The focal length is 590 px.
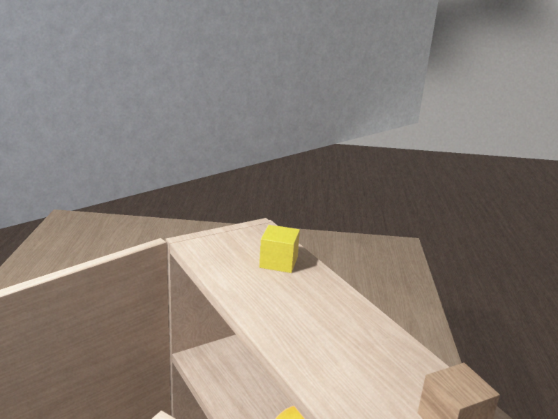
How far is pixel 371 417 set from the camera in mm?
518

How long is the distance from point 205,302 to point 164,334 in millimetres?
72

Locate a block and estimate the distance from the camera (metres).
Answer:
[457,395], 0.486 metres

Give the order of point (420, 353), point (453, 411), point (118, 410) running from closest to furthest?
point (453, 411) → point (420, 353) → point (118, 410)

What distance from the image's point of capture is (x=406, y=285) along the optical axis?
1.43m

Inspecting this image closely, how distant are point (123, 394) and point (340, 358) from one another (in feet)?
1.26

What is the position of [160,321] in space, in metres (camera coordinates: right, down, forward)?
(-0.166, 0.156, 0.823)

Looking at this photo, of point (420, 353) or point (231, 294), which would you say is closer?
point (420, 353)

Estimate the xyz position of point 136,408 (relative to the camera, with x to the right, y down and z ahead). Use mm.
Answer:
(-206, 288, 854)

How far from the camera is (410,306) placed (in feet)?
4.42

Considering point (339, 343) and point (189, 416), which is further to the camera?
point (189, 416)

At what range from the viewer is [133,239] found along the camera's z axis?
155.2cm

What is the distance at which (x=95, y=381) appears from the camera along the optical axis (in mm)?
782

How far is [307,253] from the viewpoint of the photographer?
0.77 meters

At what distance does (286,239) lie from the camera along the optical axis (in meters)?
0.72

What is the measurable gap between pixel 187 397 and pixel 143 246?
11.01 inches

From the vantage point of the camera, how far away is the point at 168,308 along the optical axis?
0.83 meters

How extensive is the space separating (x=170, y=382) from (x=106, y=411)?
105mm
